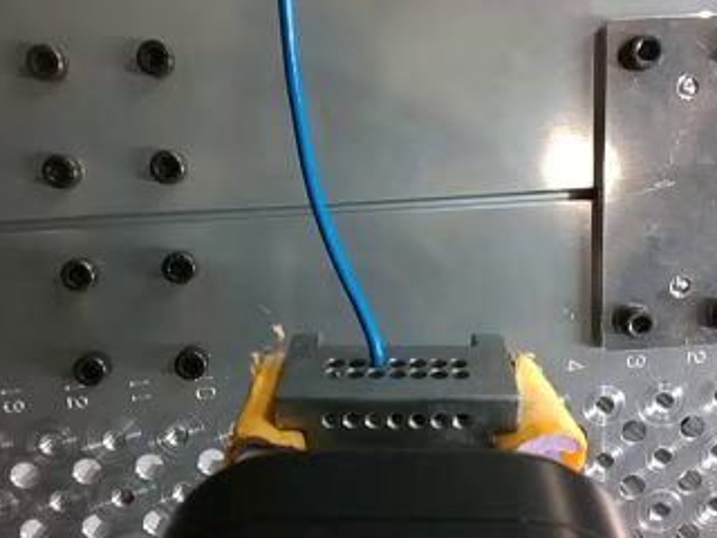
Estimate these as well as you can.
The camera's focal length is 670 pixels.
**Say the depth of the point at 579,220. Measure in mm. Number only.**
209

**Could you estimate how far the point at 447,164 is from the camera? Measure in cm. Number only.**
20.6

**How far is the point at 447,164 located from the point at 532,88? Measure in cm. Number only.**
3.4

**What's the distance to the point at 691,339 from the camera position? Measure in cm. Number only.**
21.2

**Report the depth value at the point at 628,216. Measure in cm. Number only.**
20.5

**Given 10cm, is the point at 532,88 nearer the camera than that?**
No.

